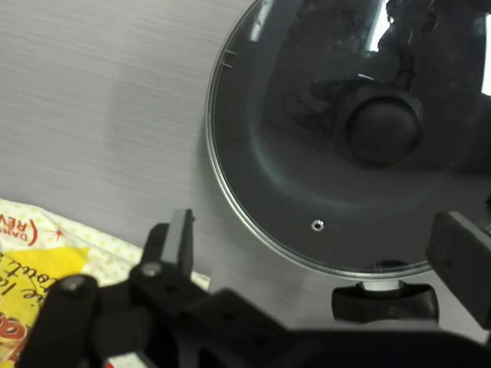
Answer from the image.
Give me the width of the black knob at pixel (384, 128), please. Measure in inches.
~1.8 inches
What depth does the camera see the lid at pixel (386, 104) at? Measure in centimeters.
~26.8 centimeters
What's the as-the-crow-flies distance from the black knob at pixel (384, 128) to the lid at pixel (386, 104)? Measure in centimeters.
~1.5 centimeters
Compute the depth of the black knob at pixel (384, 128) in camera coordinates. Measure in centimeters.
~26.7 centimeters
